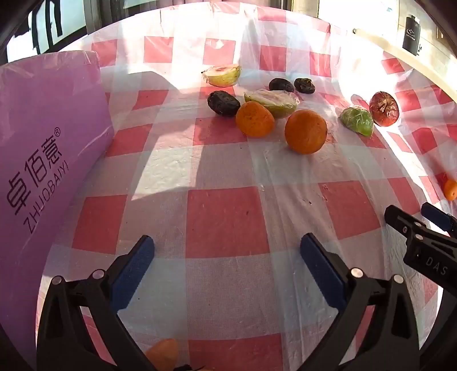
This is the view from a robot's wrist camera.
The direct distance between the orange fruit at (254, 120) and the dark wrinkled fruit at (221, 102) works out to 2 inches.
Comparing how far the dark wrinkled fruit at (221, 102) and the orange fruit at (254, 120) are from the camera, the farther is the dark wrinkled fruit.
